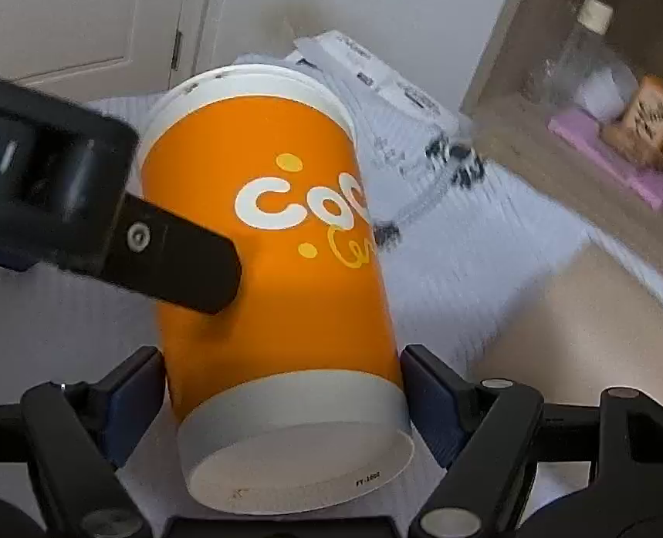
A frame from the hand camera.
**I want to know how far point (84, 41) is from the camera. Answer in cm. Reply in plain English.**
That's 113.9 cm.

**I want to know how far point (629, 493) is from the camera. Answer in cm. Reply in plain English.**
That's 6.2 cm.

**I want to know how far point (323, 326) is from the camera. Answer in cm. Reply in plain English.**
That's 12.3 cm.

**I want to know how far point (21, 428) is from the camera. Answer in cm. Reply in plain English.**
That's 8.2 cm.

**I want to know how far point (164, 462) is from the camera. Answer in cm. Reply in plain English.**
That's 17.9 cm.

**I want to know how far point (241, 360) is from the camera. Answer in cm. Reply in plain English.**
That's 11.9 cm.

